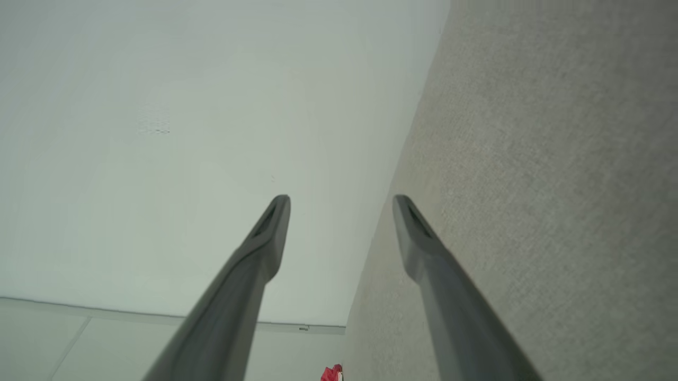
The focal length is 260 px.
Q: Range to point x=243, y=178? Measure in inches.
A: 26.7 inches
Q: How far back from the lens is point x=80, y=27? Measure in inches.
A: 19.1 inches
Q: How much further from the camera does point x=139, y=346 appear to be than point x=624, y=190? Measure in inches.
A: 30.1 inches
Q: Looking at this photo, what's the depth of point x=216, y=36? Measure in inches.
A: 19.8 inches
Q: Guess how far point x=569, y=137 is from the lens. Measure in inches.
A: 5.6 inches
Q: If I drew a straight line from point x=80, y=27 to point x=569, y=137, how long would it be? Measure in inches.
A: 31.1 inches
